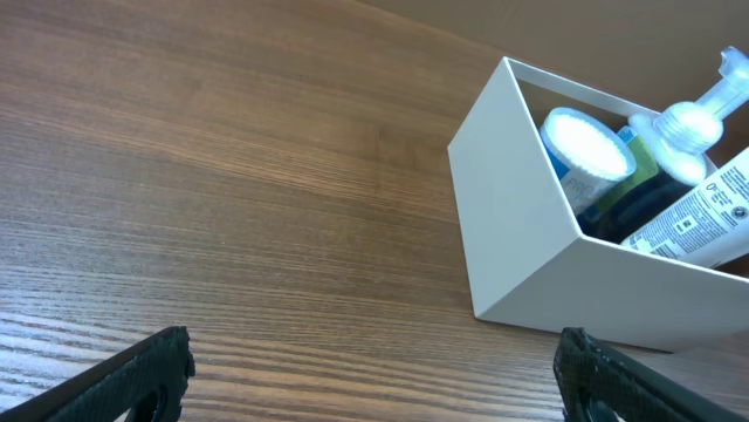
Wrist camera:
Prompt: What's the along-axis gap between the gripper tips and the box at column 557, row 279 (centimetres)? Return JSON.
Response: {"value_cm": 11.1}

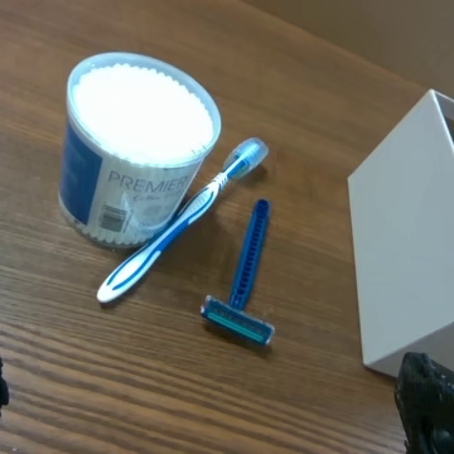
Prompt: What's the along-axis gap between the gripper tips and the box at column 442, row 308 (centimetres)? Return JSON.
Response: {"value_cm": 10.7}

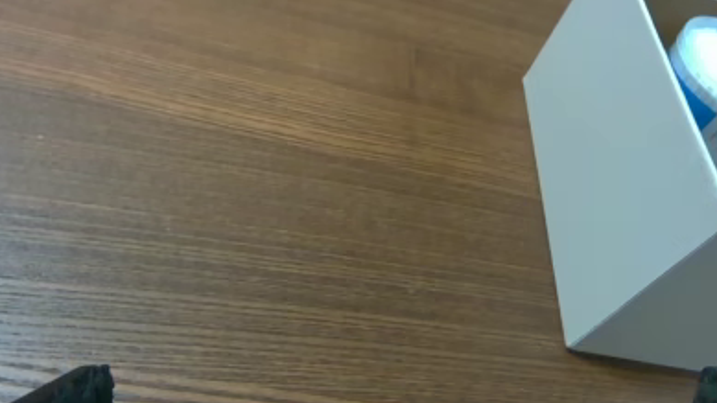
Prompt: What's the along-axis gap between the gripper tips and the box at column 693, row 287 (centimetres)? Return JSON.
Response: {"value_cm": 11.2}

